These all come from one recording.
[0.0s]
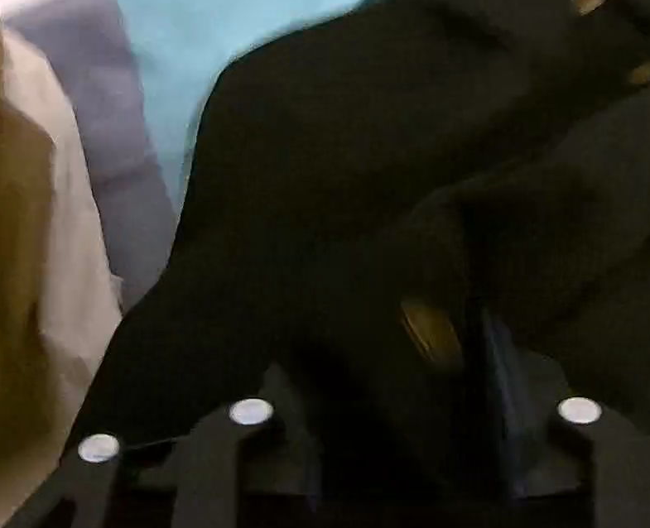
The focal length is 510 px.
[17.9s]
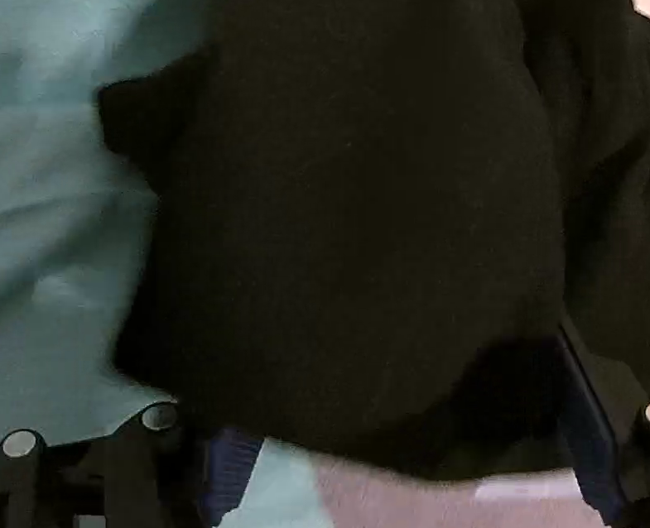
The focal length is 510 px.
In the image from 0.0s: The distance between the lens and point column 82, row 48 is 22.7 centimeters.
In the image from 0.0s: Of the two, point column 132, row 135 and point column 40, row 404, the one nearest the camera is point column 40, row 404.
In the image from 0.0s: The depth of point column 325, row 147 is 17.4 centimeters.
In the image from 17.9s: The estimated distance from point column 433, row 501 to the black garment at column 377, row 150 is 10.4 centimeters.
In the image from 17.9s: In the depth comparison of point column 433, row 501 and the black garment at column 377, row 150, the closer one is the black garment at column 377, row 150.
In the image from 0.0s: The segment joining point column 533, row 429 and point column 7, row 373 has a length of 10.3 centimeters.
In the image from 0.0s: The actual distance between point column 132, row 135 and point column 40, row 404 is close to 14.2 centimeters.
